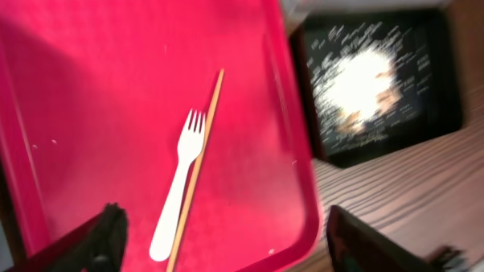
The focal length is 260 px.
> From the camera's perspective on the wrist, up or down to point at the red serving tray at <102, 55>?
Up
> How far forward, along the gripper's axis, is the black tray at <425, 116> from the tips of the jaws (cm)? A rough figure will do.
30 centimetres
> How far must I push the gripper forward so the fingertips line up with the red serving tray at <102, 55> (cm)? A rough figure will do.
19 centimetres
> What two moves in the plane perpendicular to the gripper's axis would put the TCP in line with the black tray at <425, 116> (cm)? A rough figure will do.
31 centimetres right and 9 centimetres down
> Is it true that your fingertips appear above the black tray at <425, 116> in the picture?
No
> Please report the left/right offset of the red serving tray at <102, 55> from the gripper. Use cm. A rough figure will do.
12 centimetres left
